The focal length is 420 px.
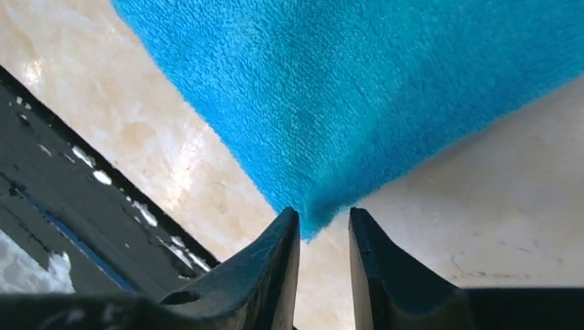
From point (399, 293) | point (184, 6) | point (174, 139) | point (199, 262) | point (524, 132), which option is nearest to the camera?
point (399, 293)

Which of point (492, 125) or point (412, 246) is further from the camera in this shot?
point (412, 246)

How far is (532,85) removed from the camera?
11.5cm

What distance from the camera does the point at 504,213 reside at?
0.138 meters

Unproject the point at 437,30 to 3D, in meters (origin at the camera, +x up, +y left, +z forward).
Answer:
(0.039, -0.042, 0.118)

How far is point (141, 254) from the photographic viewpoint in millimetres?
249

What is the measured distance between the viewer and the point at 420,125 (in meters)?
0.132

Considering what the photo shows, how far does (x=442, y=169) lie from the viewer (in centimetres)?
14.2

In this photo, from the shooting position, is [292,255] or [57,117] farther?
[57,117]

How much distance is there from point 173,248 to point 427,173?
147 millimetres

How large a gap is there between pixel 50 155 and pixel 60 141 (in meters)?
0.016

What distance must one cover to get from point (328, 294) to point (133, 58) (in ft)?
0.450

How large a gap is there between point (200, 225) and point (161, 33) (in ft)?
0.313

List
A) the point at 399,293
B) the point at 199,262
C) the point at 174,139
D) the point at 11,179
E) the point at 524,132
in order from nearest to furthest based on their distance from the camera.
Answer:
the point at 399,293 < the point at 524,132 < the point at 174,139 < the point at 199,262 < the point at 11,179

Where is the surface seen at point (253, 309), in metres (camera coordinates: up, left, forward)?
(-0.024, 0.006, 0.072)

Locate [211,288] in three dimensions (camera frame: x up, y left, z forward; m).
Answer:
(-0.023, 0.015, 0.080)

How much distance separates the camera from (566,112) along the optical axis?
0.116 metres

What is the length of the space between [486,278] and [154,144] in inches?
6.23

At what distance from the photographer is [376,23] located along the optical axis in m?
0.124

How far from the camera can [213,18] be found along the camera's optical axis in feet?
0.492

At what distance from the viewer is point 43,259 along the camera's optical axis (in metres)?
0.296

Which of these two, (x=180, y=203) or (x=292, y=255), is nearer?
(x=292, y=255)
